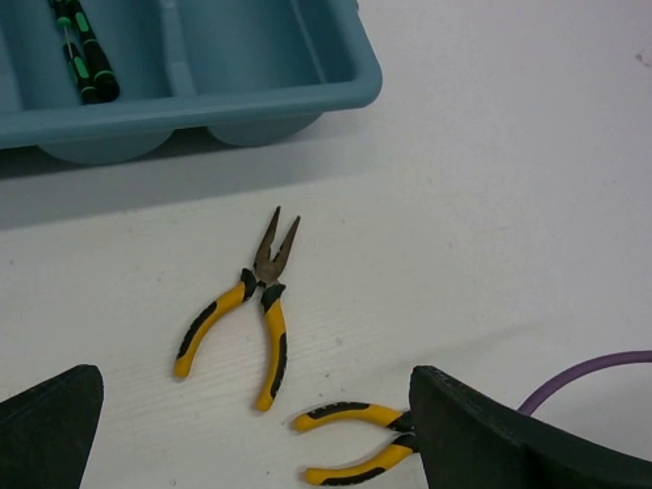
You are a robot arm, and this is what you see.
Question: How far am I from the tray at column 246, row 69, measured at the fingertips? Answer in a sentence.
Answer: Distance from the claw tips to the tray at column 246, row 69 is estimated at 36.6 cm.

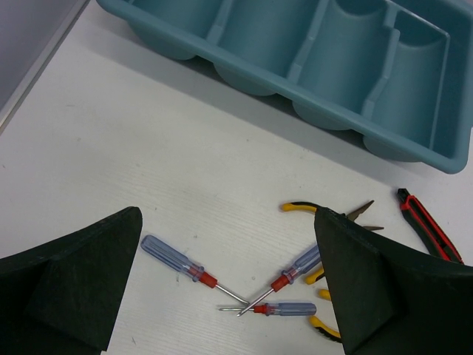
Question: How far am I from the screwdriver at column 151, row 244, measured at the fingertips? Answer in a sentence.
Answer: Distance from the claw tips to the screwdriver at column 151, row 244 is estimated at 22.1 cm.

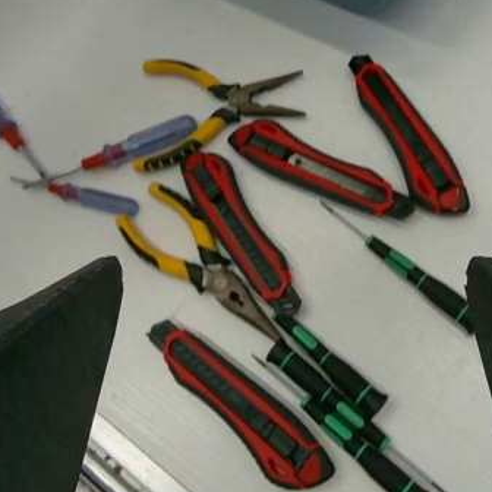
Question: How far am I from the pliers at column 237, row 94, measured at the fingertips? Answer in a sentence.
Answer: Distance from the claw tips to the pliers at column 237, row 94 is estimated at 35.7 cm.

